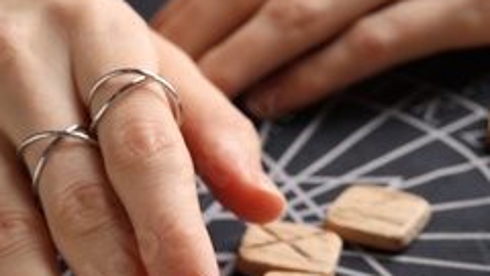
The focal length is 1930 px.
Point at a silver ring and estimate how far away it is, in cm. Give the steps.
Location: (127, 88)
Edge pixels: (88, 97), (176, 90)
Size in the image = √((176 − 88)² + (97 − 90)²) = 88 px
Real size ≈ 2.1 cm
Depth = focal length × real size ÷ size in the image = 1930 × 2.1 ÷ 88 = 46.1 cm
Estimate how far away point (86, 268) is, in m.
0.437
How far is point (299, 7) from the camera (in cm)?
53.4
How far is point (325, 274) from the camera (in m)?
0.468
